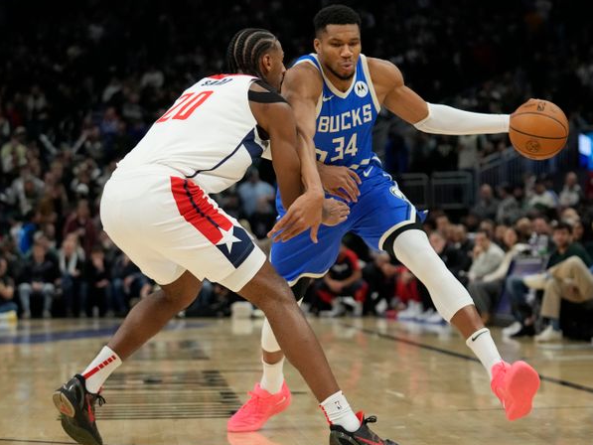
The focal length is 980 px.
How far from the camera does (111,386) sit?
6071mm

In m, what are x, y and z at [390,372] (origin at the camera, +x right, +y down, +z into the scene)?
(0.65, 1.04, 6.84)

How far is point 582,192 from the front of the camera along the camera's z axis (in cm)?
1498

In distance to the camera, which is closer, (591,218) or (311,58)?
(311,58)

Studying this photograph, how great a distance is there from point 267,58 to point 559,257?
647cm

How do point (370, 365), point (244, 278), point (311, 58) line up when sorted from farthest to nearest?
point (370, 365) > point (311, 58) > point (244, 278)

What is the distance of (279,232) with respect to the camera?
3.83m

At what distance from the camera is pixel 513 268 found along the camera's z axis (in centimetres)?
1193

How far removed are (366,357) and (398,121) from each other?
1101 cm

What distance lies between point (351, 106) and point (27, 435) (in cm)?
209

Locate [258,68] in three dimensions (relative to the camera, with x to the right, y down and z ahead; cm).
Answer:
(-16, -64, 405)

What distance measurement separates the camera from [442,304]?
4.42 metres

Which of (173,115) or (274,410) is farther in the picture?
(274,410)

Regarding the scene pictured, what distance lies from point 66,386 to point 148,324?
420 mm

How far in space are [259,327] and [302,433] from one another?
26.3 ft

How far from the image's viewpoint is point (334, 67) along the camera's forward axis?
4.43 metres

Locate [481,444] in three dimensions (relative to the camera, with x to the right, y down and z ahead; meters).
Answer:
(0.77, 0.92, 4.12)

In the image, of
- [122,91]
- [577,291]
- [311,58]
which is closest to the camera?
[311,58]

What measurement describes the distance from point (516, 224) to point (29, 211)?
26.7ft

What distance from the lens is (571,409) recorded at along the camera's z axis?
501cm

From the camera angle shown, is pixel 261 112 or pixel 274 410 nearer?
pixel 261 112

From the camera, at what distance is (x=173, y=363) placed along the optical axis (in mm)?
7617

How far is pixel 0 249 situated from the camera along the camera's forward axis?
48.9ft
